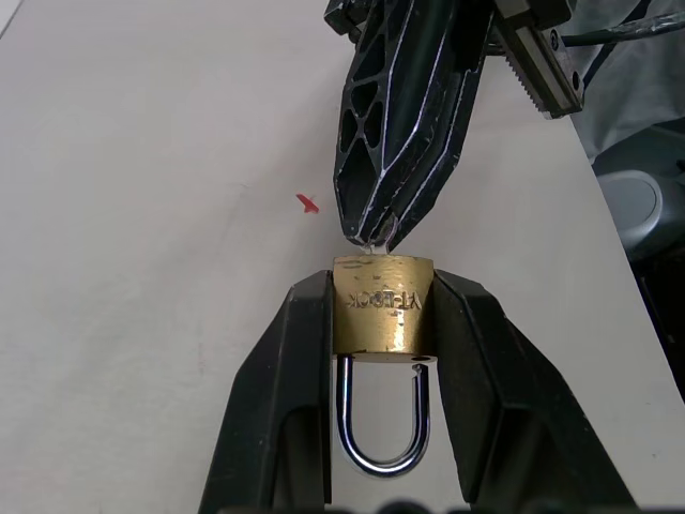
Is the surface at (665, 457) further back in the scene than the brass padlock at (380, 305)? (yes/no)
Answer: yes
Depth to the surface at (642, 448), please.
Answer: 17.8 cm
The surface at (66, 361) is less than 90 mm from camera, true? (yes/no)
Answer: no
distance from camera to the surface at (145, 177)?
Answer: 22.5 cm
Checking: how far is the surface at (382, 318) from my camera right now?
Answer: 8.9 cm
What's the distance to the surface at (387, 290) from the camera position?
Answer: 9.0 cm
